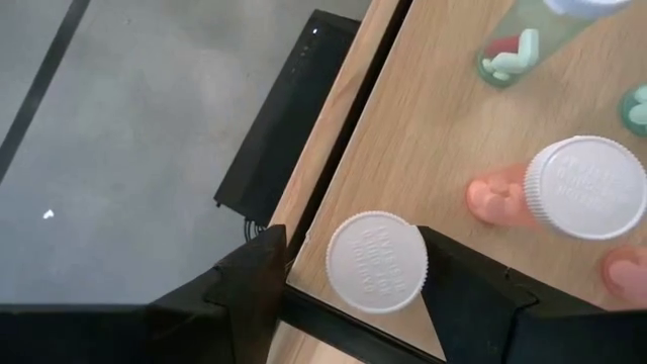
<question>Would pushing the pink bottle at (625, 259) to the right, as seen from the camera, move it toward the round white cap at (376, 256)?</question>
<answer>no</answer>
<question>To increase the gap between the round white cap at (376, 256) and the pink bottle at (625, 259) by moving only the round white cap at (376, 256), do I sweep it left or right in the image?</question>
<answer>left</answer>
